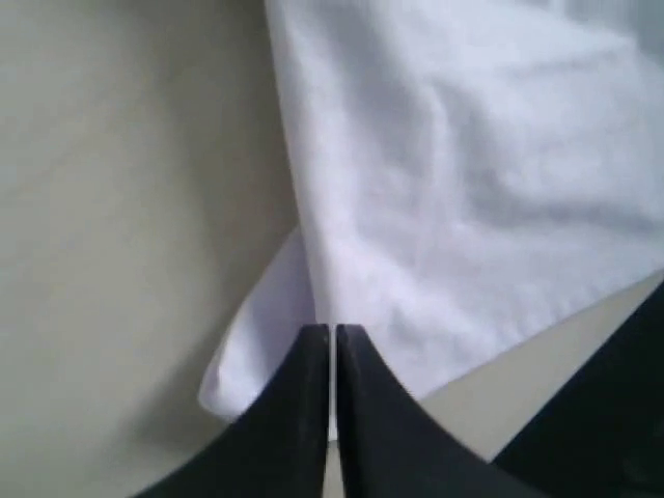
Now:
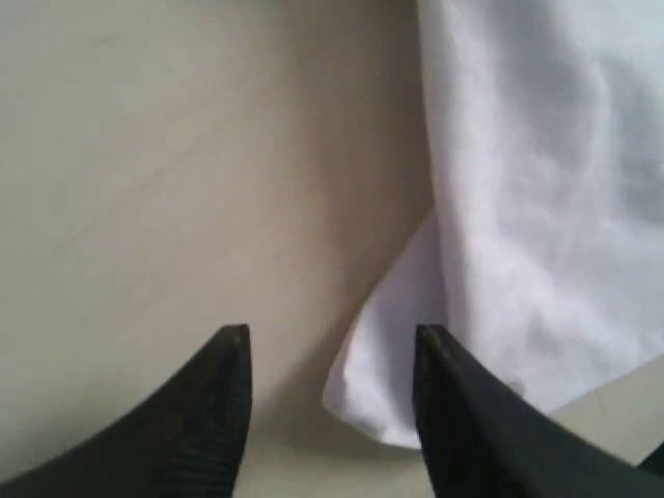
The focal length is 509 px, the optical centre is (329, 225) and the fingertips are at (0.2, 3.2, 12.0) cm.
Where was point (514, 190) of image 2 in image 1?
[369, 198]
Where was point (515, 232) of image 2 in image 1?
[373, 236]
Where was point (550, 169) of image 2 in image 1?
[400, 179]
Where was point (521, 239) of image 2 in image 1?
[379, 242]
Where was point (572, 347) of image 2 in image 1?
[433, 339]
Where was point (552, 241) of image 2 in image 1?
[409, 243]
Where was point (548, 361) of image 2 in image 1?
[411, 352]
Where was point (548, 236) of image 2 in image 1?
[404, 239]
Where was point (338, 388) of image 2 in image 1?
[213, 387]
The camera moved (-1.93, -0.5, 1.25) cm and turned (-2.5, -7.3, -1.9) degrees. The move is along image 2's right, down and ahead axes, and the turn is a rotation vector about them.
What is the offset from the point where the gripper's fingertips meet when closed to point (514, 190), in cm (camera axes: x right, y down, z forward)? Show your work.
Same point in image 1: (369, 198)
Lens distortion: small
With the camera's turn undone = (369, 198) rotated by (2.5, 7.3, 1.9) degrees = (437, 177)
Parallax in x = 437 − 514 = -77 px
Pixels from centre = 437 − 329 = 108 px
Depth = (focal length × move right − pixels from centre × move ahead) ÷ parallax = (509 × (-1.93) − 108 × 1.25) ÷ (-77) = (-982.37 − 135) ÷ (-77) = -1117.37 ÷ (-77) = 14.5 cm
Right of the camera = (x − centre x) × depth ÷ focal length = (514 − 329) × 14.5 ÷ 509 = 5.3 cm
Down from the camera = (y − centre y) × depth ÷ focal length = (190 − 225) × 14.5 ÷ 509 = -1.0 cm
From the fingertips = (right, down, depth) − fingertips = (5.3, -1.0, 14.5) − (0.2, 3.2, 12.0) = (5.1, -4.2, 2.5) cm
Is that point where the fingertips would close? no
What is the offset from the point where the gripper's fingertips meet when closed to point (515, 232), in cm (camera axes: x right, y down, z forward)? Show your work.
Same point in image 1: (373, 236)
Lens distortion: small
With the camera's turn undone = (373, 236) rotated by (2.5, 7.3, 1.9) degrees = (439, 216)
Parallax in x = 439 − 515 = -76 px
Pixels from centre = 439 − 329 = 110 px
Depth = (focal length × move right − pixels from centre × move ahead) ÷ parallax = (509 × (-1.93) − 110 × 1.25) ÷ (-76) = (-982.37 − 137.5) ÷ (-76) = -1119.87 ÷ (-76) = 14.7 cm
Right of the camera = (x − centre x) × depth ÷ focal length = (515 − 329) × 14.7 ÷ 509 = 5.4 cm
Down from the camera = (y − centre y) × depth ÷ focal length = (232 − 225) × 14.7 ÷ 509 = 0.2 cm
From the fingertips = (right, down, depth) − fingertips = (5.4, 0.2, 14.7) − (0.2, 3.2, 12.0) = (5.2, -3.0, 2.7) cm
Is that point where the fingertips would close? no
